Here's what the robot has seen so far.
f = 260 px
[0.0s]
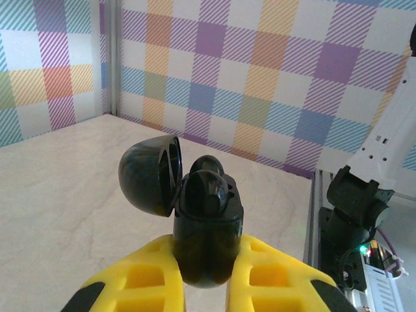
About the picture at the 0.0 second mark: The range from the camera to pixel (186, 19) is 755 mm.
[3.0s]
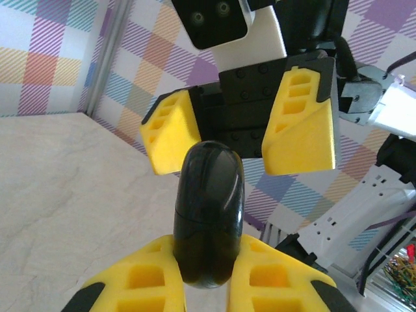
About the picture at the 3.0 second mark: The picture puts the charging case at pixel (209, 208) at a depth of 68 mm.
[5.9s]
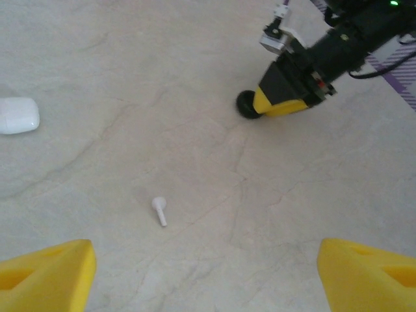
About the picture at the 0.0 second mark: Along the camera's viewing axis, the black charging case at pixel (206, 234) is 65 mm out.
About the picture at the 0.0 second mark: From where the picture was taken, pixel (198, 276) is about 71 mm away.
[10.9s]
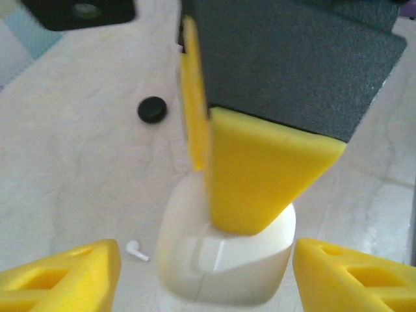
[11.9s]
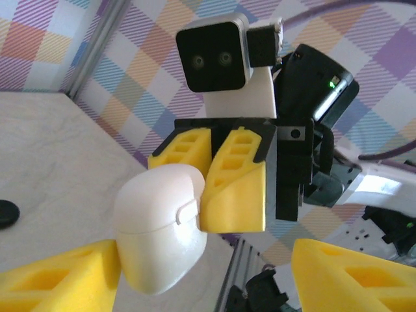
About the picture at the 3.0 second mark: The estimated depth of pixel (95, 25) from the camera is 774 mm.
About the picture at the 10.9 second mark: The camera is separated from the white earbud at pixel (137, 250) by 309 mm.
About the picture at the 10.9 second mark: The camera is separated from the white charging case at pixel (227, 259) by 78 mm.
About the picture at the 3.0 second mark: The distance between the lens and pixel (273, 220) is 804 mm.
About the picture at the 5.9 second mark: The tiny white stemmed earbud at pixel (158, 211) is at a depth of 279 mm.
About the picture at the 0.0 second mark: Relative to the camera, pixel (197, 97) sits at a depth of 832 mm.
